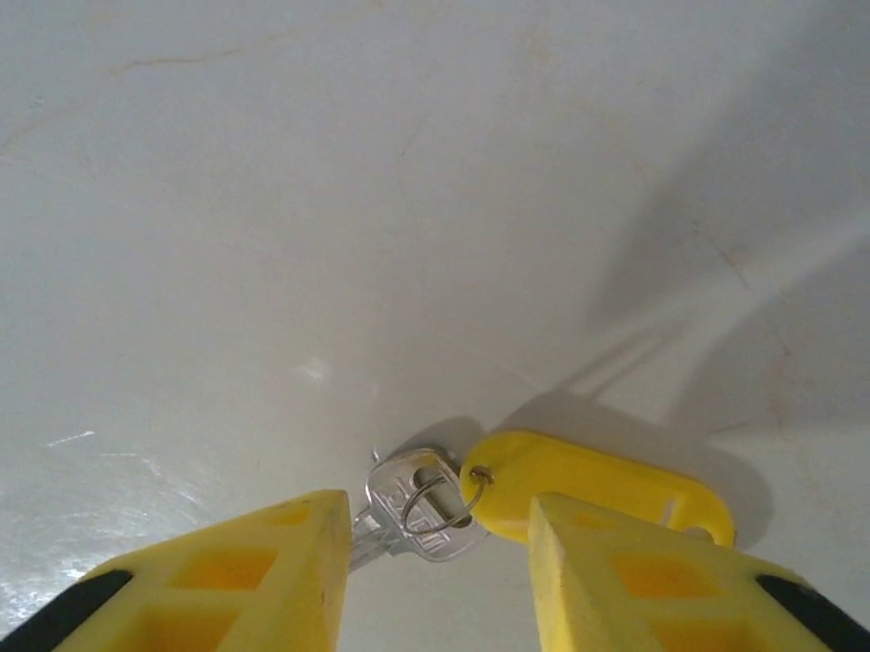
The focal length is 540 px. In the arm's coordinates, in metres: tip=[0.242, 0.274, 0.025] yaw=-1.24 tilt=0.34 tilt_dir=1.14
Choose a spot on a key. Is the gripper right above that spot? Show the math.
Key: pixel (408, 523)
Going straight down, the gripper lands at: (453, 486)
Error right in the image ≈ -0.009 m
Error up in the image ≈ -0.011 m
Image right, in the arm's axes = (cos(yaw), sin(yaw)) = (cos(-1.24), sin(-1.24)) = (0.325, -0.946)
Image up, in the arm's axes = (-sin(yaw), cos(yaw)) = (0.946, 0.325)
Move = error right × image right + error up × image up = -0.009 × (0.325, -0.946) + (-0.011) × (0.946, 0.325) = (-0.013, 0.005) m
Goal = tip + move = (0.242, 0.274) + (-0.013, 0.005) = (0.229, 0.279) m
Distance to move = √((-0.013)² + 0.005²) = 0.014 m
Lined up (within 0.02 m)? 0.014 < 0.02, so yes
